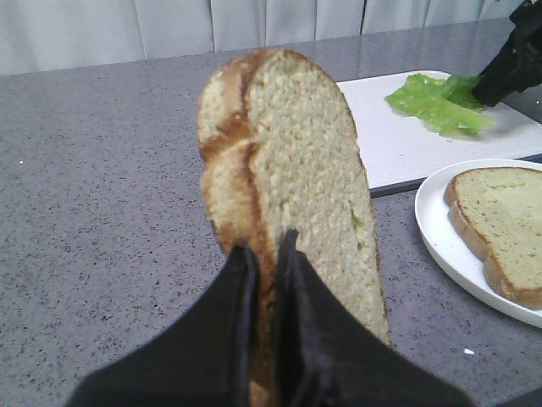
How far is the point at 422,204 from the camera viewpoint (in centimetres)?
34.7

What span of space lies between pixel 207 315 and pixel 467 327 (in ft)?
0.788

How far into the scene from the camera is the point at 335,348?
0.231 feet

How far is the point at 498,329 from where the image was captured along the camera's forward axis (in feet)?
0.871

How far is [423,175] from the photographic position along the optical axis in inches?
15.59

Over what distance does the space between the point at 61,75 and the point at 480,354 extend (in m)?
0.641

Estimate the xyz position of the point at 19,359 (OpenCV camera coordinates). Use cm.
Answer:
(-15.2, 10.5, 25.2)

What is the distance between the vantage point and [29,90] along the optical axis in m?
0.588

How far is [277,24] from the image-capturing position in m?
0.726

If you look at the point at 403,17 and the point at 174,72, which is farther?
the point at 403,17

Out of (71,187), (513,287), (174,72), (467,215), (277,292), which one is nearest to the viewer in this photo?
(277,292)

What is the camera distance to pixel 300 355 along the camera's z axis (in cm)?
7.4

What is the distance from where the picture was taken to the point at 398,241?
331 mm

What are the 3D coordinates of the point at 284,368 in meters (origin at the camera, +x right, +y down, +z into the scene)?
(0.003, 0.041, 0.093)

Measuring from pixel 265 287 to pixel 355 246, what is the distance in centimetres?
5.7

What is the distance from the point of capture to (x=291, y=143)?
134 millimetres

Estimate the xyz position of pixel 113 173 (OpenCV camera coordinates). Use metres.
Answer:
(-0.157, -0.011, 0.414)

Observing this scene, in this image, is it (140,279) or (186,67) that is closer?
(140,279)

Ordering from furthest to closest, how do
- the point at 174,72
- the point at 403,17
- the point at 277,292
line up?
the point at 403,17, the point at 174,72, the point at 277,292

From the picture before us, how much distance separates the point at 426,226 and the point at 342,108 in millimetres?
202

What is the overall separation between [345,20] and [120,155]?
512 mm

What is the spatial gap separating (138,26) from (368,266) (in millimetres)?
616

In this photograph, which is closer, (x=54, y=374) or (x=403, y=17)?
(x=54, y=374)
